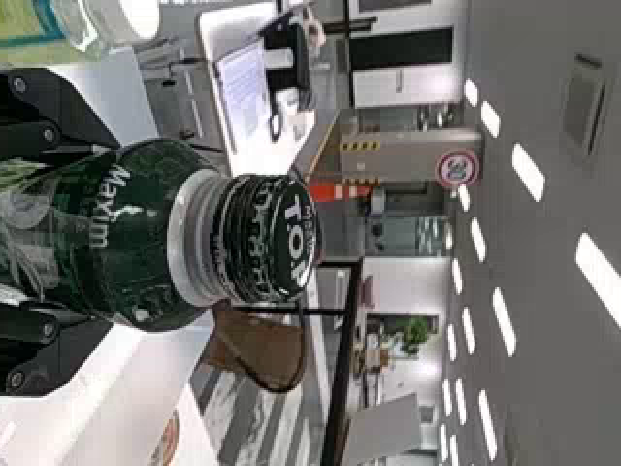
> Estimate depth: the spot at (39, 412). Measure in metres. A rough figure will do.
about 0.4 m
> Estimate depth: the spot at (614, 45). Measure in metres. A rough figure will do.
about 3.2 m
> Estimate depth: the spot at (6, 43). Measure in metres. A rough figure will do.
about 0.2 m
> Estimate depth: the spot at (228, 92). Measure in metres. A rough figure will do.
about 1.1 m
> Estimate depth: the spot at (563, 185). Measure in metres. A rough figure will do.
about 4.2 m
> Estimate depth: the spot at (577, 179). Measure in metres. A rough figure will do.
about 3.9 m
